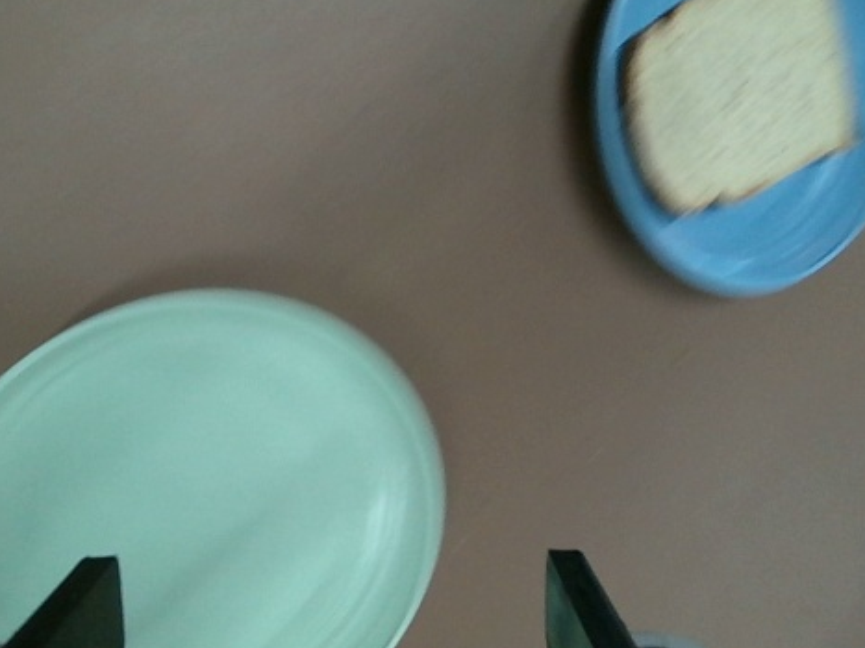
The plate at (223, 439) is positioned to the gripper's left.
In the wrist camera image, the vertical offset of the bread slice at (738, 78) from the gripper's pointing line is fifteen centimetres up.
Taken left-right from the claw, the bread slice at (738, 78) is located eighteen centimetres to the right.
The remaining forward travel before the fingers are even with the plate at (223, 439) is thirteen centimetres.
